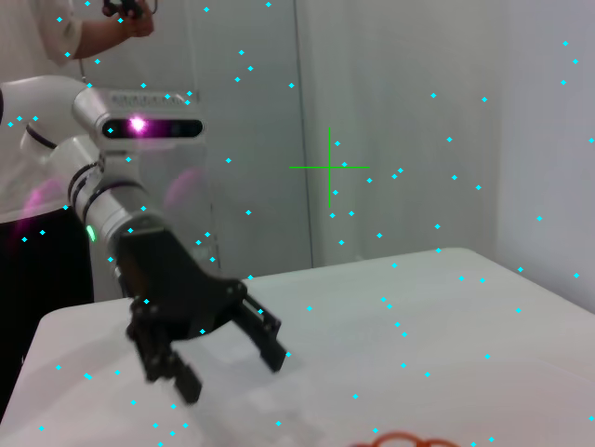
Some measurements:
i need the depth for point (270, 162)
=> approx. 7.3 ft
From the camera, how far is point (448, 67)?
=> approx. 3.3 ft
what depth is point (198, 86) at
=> approx. 6.6 ft
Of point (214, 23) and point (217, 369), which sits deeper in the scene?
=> point (214, 23)
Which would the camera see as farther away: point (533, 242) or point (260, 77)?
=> point (260, 77)
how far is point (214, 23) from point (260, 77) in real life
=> approx. 0.8 ft
